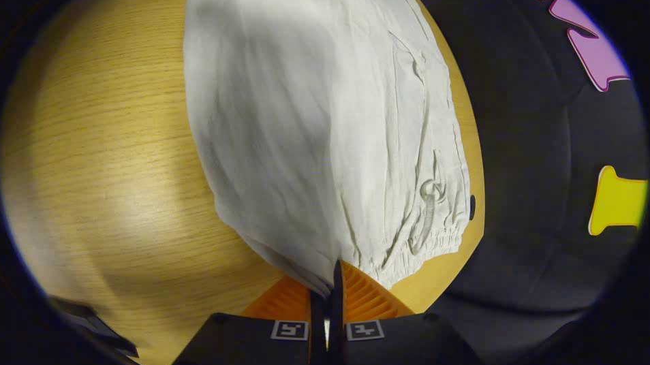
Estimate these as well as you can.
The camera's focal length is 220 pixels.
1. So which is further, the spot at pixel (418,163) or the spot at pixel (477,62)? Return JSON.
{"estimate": "spot at pixel (477,62)"}
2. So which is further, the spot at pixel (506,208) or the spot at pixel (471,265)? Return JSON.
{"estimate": "spot at pixel (471,265)"}
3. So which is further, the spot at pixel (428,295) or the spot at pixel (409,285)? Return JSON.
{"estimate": "spot at pixel (428,295)"}
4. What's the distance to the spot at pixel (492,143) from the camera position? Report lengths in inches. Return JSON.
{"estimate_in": 15.3}
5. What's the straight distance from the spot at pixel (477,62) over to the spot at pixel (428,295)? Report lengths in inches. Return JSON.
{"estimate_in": 21.3}
